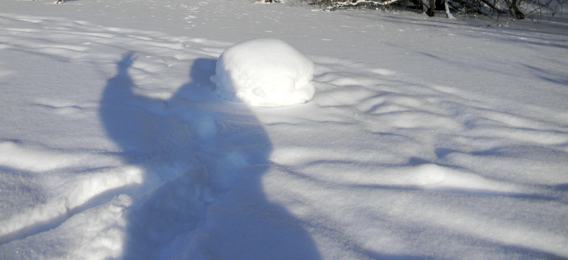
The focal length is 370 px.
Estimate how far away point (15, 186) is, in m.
1.718
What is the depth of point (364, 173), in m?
1.938
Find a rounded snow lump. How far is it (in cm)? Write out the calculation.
Pixel: (264, 74)
Opposite edges: (215, 70), (312, 78)
Size in the image = sqrt((312 - 215)^2 + (78 - 70)^2) = 97 px
Real size: about 70.0 cm
Depth = focal length * real size / size in the image = 370 * 70.0 / 97 = 267.0 cm
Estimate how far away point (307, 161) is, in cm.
203.2
